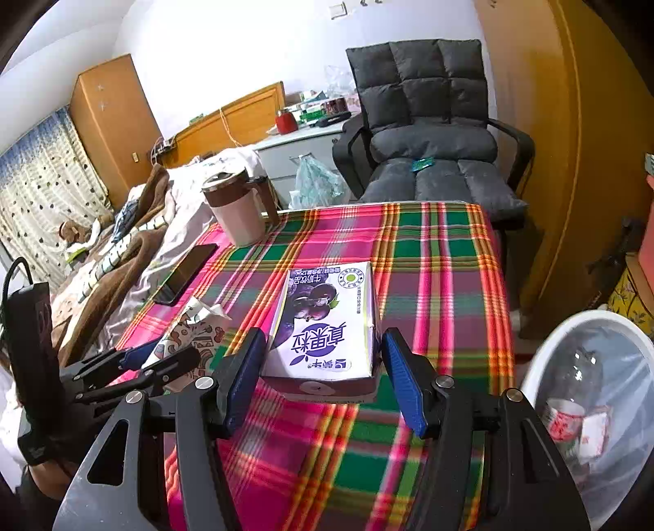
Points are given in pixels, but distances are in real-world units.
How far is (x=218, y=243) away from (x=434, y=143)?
0.644 meters

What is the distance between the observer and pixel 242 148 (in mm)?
1042

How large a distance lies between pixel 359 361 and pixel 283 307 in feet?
0.155

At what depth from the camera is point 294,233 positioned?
1.409 feet

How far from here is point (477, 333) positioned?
20.1 centimetres

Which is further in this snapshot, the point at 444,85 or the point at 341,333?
the point at 444,85

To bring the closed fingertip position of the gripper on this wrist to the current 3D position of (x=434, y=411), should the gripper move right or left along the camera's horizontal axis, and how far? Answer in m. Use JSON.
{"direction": "right", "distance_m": 0.035}

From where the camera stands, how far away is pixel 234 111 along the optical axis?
4.003 feet

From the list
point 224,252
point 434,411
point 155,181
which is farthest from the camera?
point 155,181

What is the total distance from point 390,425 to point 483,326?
0.128 meters

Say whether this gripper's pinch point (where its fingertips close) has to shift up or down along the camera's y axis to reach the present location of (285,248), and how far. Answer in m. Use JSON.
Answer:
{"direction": "up", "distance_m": 0.072}

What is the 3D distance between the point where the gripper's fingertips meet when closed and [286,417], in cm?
12.3

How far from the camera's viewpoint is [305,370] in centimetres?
10.0

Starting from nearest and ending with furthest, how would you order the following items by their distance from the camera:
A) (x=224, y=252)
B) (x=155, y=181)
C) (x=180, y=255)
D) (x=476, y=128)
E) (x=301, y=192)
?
(x=224, y=252) < (x=476, y=128) < (x=180, y=255) < (x=301, y=192) < (x=155, y=181)

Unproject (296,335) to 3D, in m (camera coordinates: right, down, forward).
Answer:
(-0.011, 0.030, 0.112)

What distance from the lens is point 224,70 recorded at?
3.626ft

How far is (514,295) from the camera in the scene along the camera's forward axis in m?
0.616

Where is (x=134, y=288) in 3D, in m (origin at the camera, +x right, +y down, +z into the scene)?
(-0.570, 0.056, 0.617)

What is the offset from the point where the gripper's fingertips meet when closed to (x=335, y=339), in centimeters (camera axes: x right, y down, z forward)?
(0.5, -0.7, -2.2)

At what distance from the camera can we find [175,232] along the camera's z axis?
2.568 ft

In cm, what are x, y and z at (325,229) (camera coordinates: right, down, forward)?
(0.8, -6.9, 41.3)

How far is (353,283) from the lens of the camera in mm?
123

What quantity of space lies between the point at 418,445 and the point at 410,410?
0.125m

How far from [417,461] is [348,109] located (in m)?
1.045

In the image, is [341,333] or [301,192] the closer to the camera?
[341,333]

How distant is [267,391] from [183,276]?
0.311 meters
